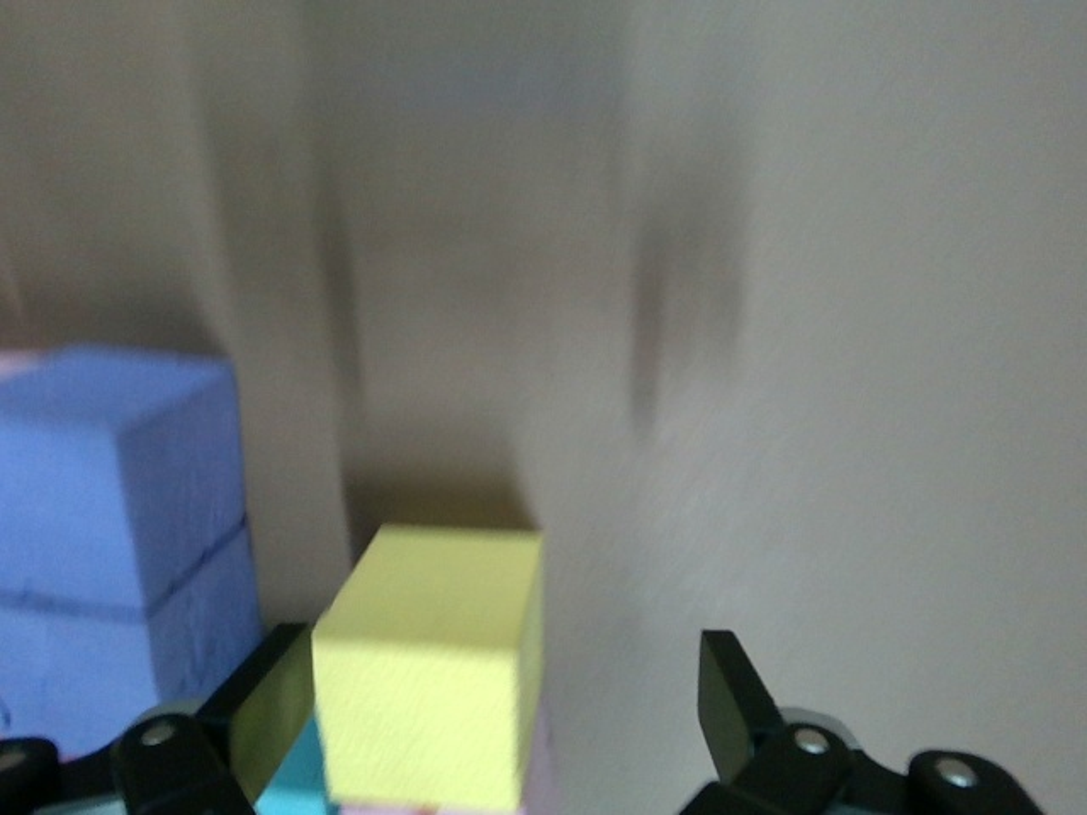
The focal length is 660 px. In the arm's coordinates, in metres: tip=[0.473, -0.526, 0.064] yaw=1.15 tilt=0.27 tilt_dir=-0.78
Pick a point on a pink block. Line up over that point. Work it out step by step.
Pink block: pixel (540, 790)
Where the gripper would land: (517, 621)
Gap right in the picture ≈ -0.002 m
Gap up in the picture ≈ -0.129 m
Picture right, in the arm's axes = (cos(yaw), sin(yaw)) = (cos(1.15), sin(1.15)) = (0.408, 0.913)
Picture up, in the arm's axes = (-sin(yaw), cos(yaw)) = (-0.913, 0.408)
Move = gap right * picture right + gap up * picture up = -0.002 * (0.408, 0.913) + (-0.129) * (-0.913, 0.408) = (0.117, -0.054) m
Goal = tip + move = (0.473, -0.526) + (0.117, -0.054) = (0.590, -0.580) m
Distance to move = sqrt(0.117^2 + (-0.054)^2) = 0.129 m
Lined up already (within 0.02 m)? 0.129 >= 0.02, so no
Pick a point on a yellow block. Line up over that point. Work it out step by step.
Yellow block: pixel (428, 644)
Where the gripper would land: (517, 621)
Gap right in the picture ≈ -0.022 m
Gap up in the picture ≈ -0.001 m
Picture right, in the arm's axes = (cos(yaw), sin(yaw)) = (cos(1.15), sin(1.15)) = (0.408, 0.913)
Picture up, in the arm's axes = (-sin(yaw), cos(yaw)) = (-0.913, 0.408)
Move = gap right * picture right + gap up * picture up = -0.022 * (0.408, 0.913) + (-0.001) * (-0.913, 0.408) = (-0.008, -0.020) m
Goal = tip + move = (0.473, -0.526) + (-0.008, -0.020) = (0.465, -0.546) m
Distance to move = sqrt((-0.008)^2 + (-0.020)^2) = 0.022 m
Lined up already (within 0.02 m)? 0.022 >= 0.02, so no
